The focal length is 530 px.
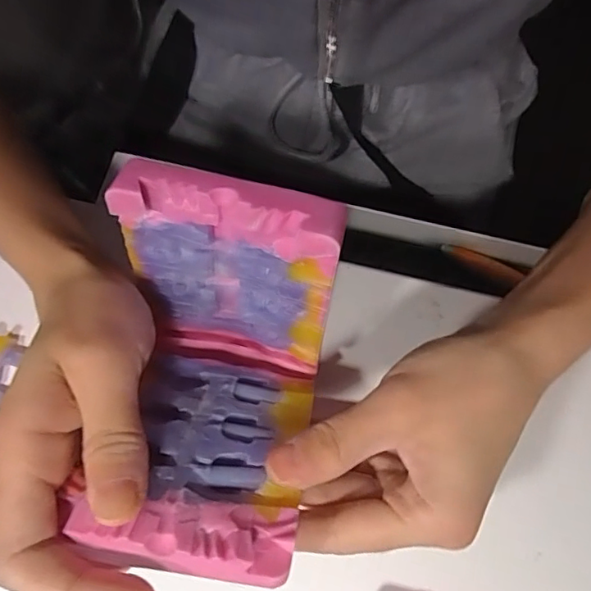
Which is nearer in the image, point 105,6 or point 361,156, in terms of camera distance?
point 361,156

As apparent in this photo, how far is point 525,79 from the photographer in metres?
0.426

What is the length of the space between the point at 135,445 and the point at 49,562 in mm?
40

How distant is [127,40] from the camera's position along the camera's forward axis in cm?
95.8

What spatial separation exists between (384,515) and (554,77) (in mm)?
426

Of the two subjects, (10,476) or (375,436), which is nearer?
(10,476)

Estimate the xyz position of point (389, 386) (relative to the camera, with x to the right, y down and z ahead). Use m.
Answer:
(0.033, 0.032, 0.186)

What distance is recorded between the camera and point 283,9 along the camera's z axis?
0.759 ft

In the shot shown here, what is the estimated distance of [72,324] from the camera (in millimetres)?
178

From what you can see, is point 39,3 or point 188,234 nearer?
point 188,234

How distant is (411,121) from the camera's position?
1.259 ft

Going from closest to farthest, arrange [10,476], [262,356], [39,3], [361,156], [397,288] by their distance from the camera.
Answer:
[10,476]
[262,356]
[397,288]
[361,156]
[39,3]

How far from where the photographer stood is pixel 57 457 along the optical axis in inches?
6.66

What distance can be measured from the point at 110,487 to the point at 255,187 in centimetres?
10.6

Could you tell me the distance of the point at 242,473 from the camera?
18.7 cm

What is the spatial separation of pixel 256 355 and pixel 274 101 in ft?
0.743

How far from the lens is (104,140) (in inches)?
36.53

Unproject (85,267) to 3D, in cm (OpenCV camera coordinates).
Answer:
(-8.1, -1.1, 20.4)

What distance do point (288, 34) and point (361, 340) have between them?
0.152 metres

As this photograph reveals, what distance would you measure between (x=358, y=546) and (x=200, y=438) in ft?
0.223

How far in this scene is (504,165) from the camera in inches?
16.13

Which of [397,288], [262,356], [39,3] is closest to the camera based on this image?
[262,356]

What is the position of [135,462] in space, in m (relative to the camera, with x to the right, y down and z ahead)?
(-0.052, 0.054, 0.170)
